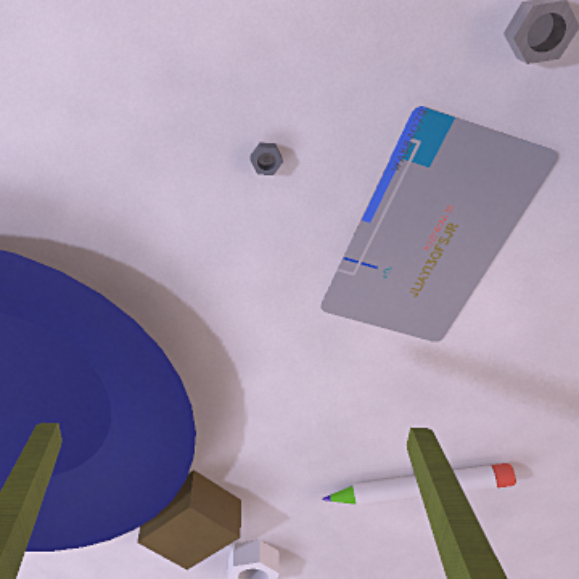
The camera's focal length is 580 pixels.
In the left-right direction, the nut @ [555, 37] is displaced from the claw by 10 centimetres right.
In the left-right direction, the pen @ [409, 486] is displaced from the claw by 8 centimetres right.
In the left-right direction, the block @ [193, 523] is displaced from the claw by 2 centimetres left.
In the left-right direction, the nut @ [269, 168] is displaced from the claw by 1 centimetre right.
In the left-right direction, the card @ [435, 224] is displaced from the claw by 7 centimetres right.
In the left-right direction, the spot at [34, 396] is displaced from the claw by 9 centimetres left.
